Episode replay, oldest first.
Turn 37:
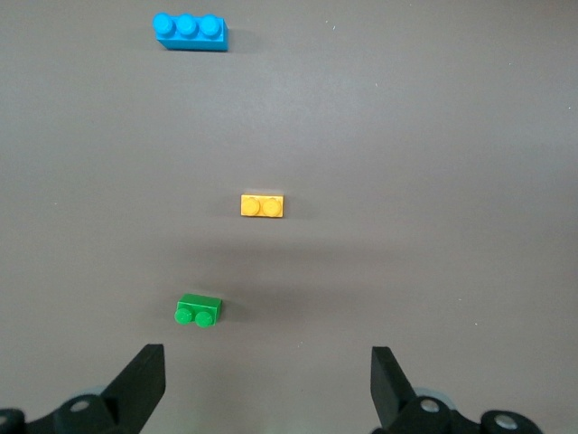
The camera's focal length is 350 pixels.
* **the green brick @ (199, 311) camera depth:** 0.543 metres
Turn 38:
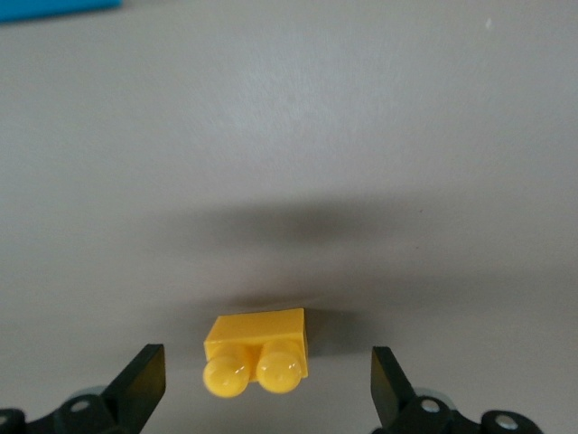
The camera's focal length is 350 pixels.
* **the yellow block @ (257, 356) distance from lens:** 0.221 metres
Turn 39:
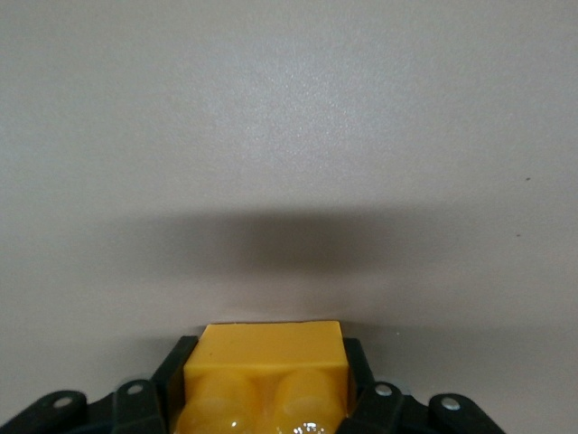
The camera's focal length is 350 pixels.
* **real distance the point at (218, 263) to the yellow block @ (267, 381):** 0.054 metres
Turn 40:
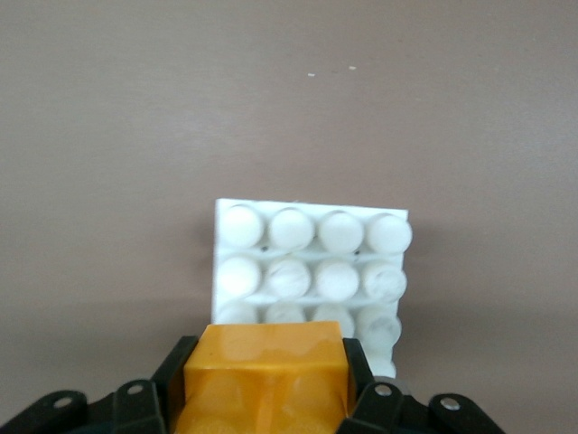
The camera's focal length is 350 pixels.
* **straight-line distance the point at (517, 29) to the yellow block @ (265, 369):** 0.254 metres
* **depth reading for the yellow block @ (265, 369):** 0.127 metres
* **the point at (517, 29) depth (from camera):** 0.222 metres
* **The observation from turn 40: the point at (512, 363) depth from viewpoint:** 0.260 metres
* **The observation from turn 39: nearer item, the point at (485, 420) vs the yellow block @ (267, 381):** the point at (485, 420)
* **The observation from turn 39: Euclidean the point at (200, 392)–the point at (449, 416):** 0.080 metres
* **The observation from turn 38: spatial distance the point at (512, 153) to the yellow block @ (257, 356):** 0.208 metres
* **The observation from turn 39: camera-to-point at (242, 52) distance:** 0.142 metres
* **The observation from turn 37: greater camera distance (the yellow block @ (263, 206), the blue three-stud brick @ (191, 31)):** the yellow block
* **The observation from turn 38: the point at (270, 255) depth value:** 0.240 metres
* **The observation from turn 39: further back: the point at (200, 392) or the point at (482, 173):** the point at (482, 173)
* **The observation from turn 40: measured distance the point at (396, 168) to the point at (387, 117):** 0.033 metres
